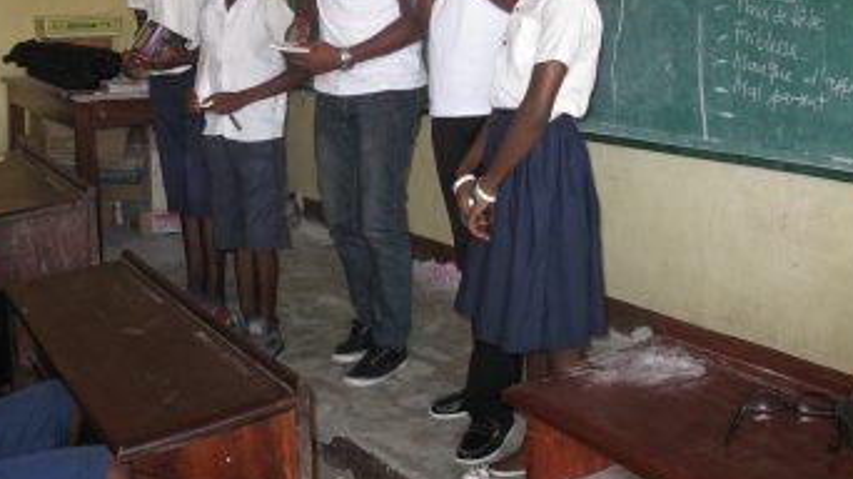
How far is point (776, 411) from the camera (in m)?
1.43
